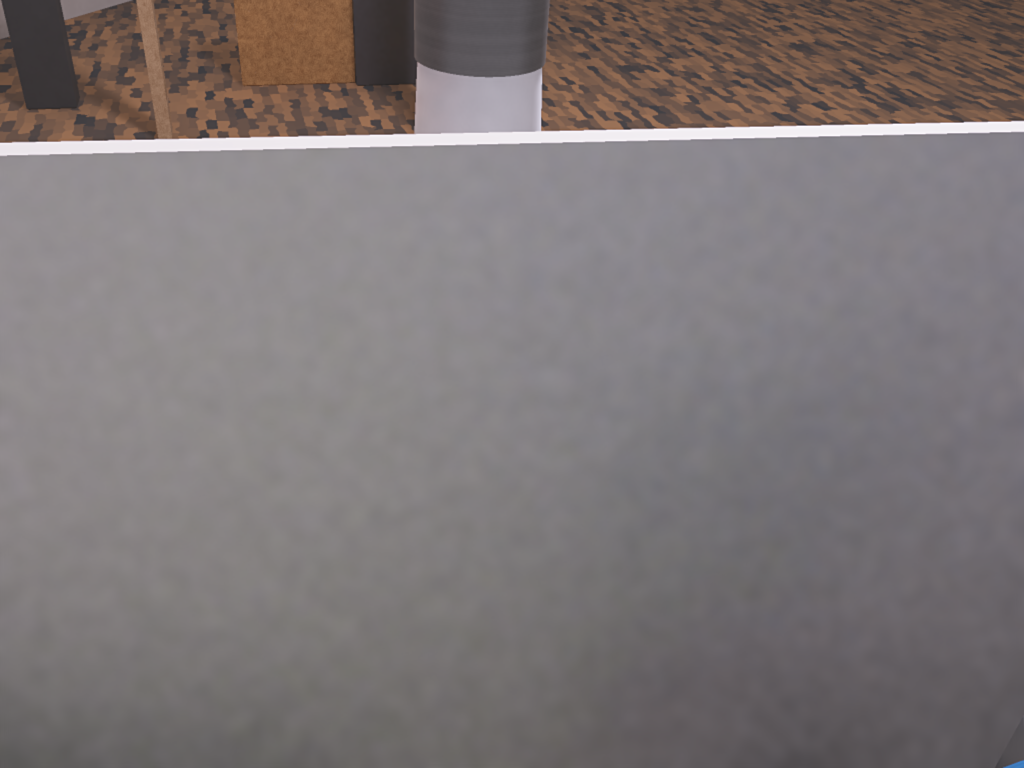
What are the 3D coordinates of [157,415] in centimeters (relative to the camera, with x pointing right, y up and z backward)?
(-6.3, -0.6, -17.0)

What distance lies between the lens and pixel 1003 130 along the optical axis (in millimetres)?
174

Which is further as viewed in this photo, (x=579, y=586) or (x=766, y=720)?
(x=766, y=720)

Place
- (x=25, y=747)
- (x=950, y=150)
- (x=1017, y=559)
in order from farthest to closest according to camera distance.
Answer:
(x=1017, y=559) → (x=25, y=747) → (x=950, y=150)

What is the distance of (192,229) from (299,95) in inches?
110.94

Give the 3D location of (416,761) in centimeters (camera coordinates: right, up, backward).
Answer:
(-2.4, -9.6, -24.2)

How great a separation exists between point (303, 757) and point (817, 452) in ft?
0.467

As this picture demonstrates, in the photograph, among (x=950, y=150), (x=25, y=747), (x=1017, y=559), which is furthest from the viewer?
(x=1017, y=559)

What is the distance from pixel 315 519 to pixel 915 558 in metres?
0.149

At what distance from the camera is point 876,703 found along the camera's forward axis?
0.891 ft

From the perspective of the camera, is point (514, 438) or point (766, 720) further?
point (766, 720)

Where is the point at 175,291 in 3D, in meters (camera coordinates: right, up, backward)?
(-0.056, 0.015, -0.158)

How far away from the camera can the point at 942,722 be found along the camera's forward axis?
0.934 ft

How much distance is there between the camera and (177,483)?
18.0 cm

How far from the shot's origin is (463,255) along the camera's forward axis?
6.50 inches

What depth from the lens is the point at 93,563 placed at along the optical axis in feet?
0.610

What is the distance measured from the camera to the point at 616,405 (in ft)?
0.626

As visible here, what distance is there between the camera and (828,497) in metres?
0.219

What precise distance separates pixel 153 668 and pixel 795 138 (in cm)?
16.8

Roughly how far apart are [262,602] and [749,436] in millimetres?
109

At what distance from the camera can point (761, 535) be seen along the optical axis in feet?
0.727

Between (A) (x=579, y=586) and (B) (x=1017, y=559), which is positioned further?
(B) (x=1017, y=559)

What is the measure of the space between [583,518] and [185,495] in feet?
0.269
